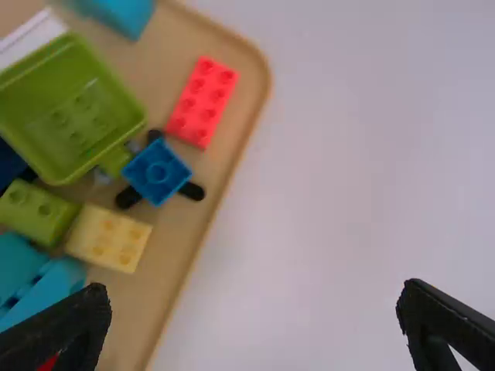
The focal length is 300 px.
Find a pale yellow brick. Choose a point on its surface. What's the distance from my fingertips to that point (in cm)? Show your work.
Where the fingertips would meet: at (255, 297), depth: about 9.5 cm
Pale yellow brick: at (108, 238), depth: about 18.5 cm
Forward = object depth - fingertip depth = 18.5 - 9.5 = 9.0 cm
Right of the fingertips: about -9.0 cm
Down from the fingertips: about -0.4 cm
Straight-line distance = sqrt(forward^2 + right^2 + down^2) = sqrt(9.0^2 + (-9.0)^2 + (-0.4)^2) = 12.7 cm
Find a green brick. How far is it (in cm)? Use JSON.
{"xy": [38, 212], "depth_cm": 16.7}
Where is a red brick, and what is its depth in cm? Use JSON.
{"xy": [203, 103], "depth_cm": 21.4}
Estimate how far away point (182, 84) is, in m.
0.22
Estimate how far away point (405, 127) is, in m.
0.27
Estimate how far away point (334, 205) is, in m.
0.25
